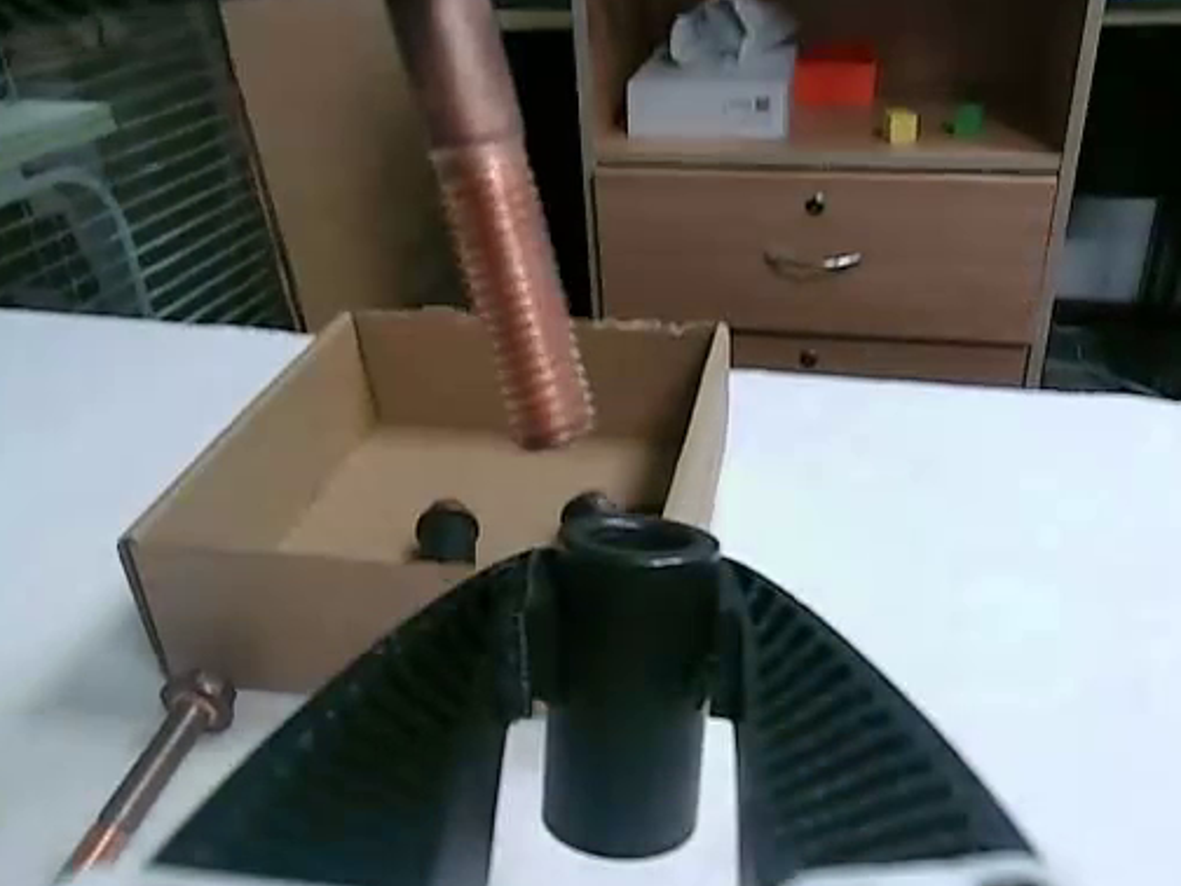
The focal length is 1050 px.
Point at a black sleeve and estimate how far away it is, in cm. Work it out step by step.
Location: (629, 673)
Edge pixels: (599, 857), (639, 514)
Span in pixels = sqrt((639 - 599)**2 + (857 - 514)**2) = 345 px
Physical span ~ 4.2 cm
Distance from the camera = focal length * physical span / span in pixels = 1050 * 4.2 / 345 = 12.8 cm
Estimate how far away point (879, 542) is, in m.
0.359
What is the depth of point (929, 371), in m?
1.216
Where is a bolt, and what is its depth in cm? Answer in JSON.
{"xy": [486, 207], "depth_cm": 10.2}
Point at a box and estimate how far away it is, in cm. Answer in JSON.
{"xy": [291, 488], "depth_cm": 36.8}
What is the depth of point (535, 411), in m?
0.108
